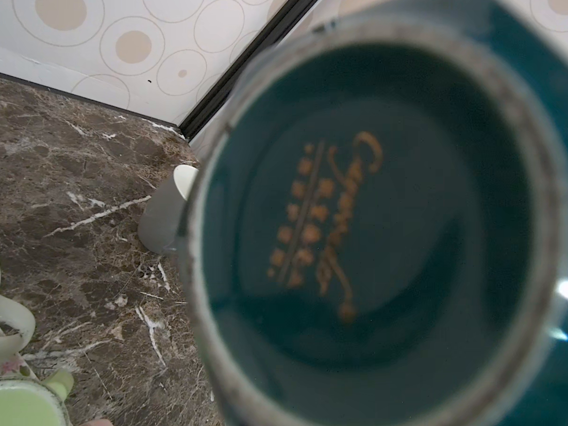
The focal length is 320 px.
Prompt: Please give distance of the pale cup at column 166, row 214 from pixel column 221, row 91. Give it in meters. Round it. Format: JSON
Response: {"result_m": 0.40}

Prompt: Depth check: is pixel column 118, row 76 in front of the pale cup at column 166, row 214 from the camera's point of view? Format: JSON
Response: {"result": false}

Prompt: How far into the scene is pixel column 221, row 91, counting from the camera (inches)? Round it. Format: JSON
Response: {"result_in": 28}

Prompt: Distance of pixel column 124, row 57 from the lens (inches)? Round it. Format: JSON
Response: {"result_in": 21}

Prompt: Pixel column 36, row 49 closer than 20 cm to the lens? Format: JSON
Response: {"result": false}

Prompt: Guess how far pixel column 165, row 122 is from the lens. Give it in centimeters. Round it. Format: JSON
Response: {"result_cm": 69}

